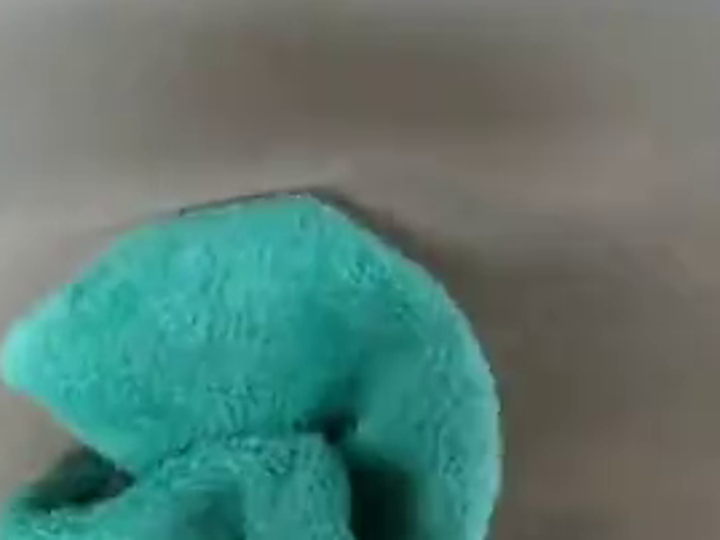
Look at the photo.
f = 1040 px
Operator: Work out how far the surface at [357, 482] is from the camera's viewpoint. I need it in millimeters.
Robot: 139 mm
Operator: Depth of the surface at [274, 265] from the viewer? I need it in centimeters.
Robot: 14.6 cm
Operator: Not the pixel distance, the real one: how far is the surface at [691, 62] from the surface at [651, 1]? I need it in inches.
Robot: 0.4 in
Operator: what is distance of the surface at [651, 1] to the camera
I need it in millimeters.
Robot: 149 mm
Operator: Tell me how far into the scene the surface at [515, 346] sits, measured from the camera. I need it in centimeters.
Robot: 16.8 cm
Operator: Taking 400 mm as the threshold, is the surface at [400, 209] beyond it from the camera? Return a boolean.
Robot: false
